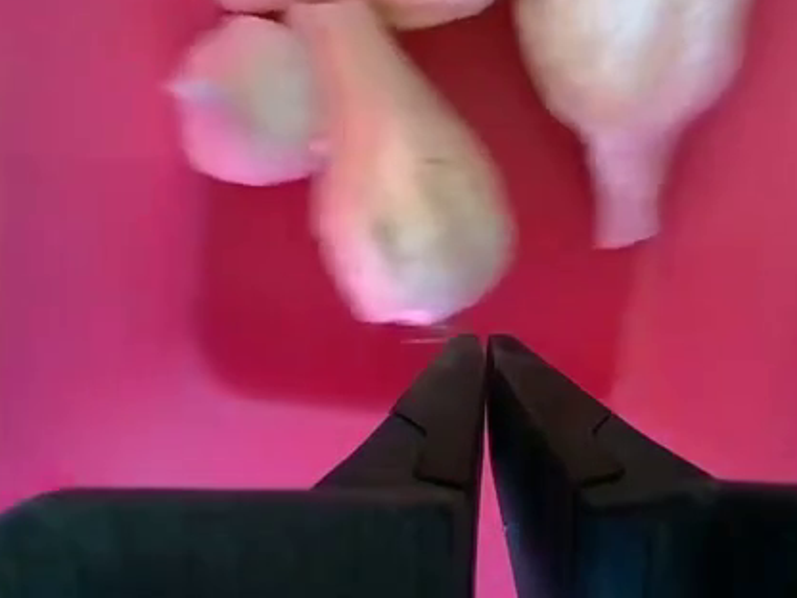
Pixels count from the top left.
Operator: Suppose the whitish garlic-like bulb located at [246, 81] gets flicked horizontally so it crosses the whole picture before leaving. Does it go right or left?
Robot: Right
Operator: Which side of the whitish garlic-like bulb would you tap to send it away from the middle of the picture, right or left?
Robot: Right
